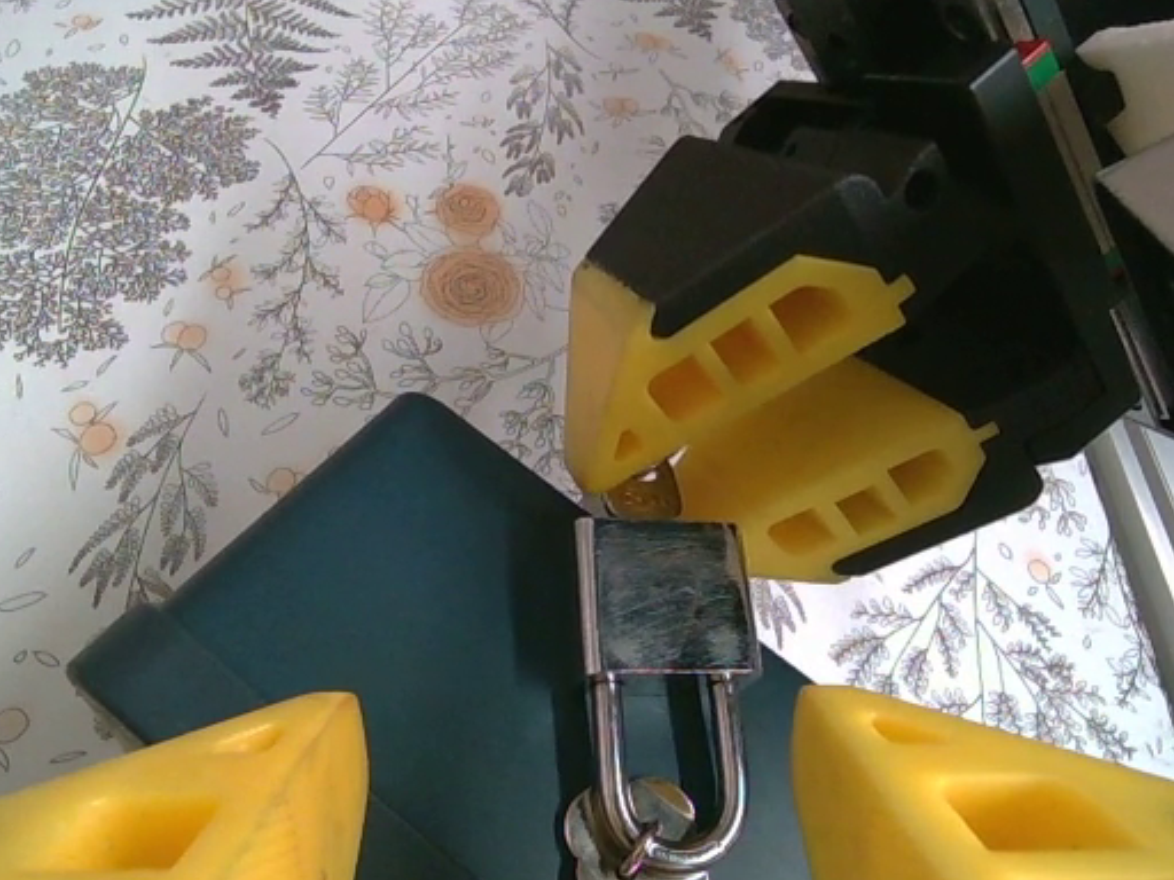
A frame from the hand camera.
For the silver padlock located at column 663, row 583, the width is 0.02 m.
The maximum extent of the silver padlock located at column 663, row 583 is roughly 0.05 m.
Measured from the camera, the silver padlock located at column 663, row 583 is 0.14 m away.
